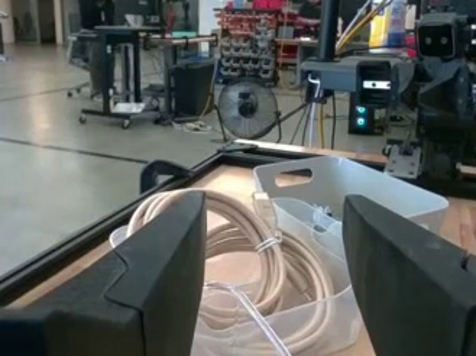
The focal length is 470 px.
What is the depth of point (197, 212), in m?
0.095
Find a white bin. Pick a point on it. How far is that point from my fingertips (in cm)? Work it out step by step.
Where the fingertips would meet: at (276, 213), depth ≈ 11.0 cm
White bin: at (330, 177), depth ≈ 60.6 cm
Ahead = object depth − fingertip depth = 60.6 − 11.0 = 49.6 cm
Right of the fingertips ≈ 11.6 cm
Down from the fingertips ≈ 4.0 cm
Distance = √(ahead² + right² + down²) = √(49.6² + 11.6² + 4.0²) = 51.1 cm
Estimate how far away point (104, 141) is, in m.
3.771
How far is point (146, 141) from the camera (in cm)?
376.2
